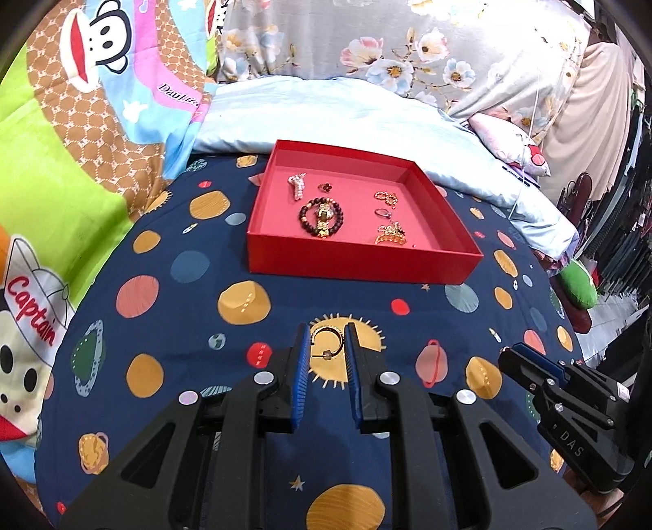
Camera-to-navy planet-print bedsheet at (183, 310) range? around 18.8 centimetres
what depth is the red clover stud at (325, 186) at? around 35.1 centimetres
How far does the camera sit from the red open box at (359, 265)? around 23.0 centimetres
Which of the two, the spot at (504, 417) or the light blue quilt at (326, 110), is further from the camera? the light blue quilt at (326, 110)
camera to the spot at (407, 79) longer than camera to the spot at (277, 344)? yes
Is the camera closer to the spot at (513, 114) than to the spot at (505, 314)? no
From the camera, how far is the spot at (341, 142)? around 43.3 centimetres
